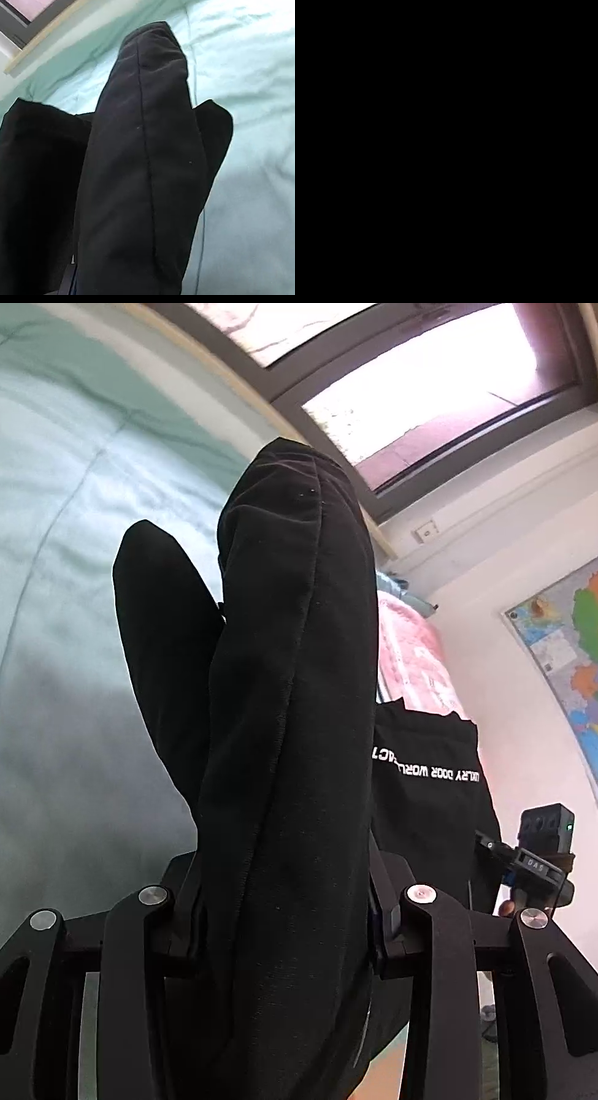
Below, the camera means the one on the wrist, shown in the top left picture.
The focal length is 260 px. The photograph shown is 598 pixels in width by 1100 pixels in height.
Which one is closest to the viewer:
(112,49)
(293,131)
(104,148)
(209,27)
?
(104,148)

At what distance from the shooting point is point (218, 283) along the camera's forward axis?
220 mm

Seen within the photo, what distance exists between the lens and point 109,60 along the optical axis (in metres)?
0.787

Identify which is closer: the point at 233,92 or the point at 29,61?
the point at 233,92

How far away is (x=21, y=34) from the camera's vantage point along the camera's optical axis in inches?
39.08

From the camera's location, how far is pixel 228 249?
0.239m

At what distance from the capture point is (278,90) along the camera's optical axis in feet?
1.135

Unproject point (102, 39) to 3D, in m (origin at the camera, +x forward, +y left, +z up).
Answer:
(0.845, 0.138, 0.375)

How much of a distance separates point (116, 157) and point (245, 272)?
0.194 meters

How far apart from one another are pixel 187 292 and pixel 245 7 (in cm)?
60.7

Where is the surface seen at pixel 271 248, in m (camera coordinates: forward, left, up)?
(0.214, -0.119, -0.086)

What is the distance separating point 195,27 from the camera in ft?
2.016

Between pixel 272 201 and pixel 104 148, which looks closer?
pixel 104 148

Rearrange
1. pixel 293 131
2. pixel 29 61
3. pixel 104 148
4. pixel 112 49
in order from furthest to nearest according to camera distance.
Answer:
pixel 29 61 → pixel 112 49 → pixel 293 131 → pixel 104 148

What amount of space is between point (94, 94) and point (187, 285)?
0.570 m

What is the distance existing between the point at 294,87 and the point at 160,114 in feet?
1.050

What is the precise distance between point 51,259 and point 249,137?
0.927ft

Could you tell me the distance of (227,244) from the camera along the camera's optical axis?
0.244 meters

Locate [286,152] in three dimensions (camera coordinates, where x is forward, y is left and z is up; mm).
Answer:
(279, -162, 2)

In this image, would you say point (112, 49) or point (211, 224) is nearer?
point (211, 224)

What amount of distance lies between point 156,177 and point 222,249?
0.198 metres

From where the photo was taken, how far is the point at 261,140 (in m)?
0.315

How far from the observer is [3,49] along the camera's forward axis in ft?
3.169
